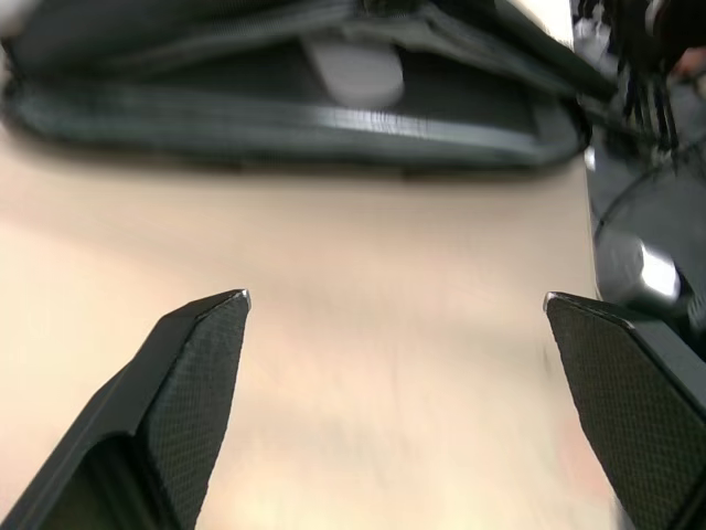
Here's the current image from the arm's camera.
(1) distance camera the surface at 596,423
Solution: 0.082 metres
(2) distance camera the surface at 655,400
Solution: 0.065 metres
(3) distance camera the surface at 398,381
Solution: 0.198 metres
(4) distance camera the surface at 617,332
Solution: 0.074 metres
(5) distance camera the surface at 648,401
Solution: 0.067 metres
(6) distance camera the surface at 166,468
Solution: 0.061 metres
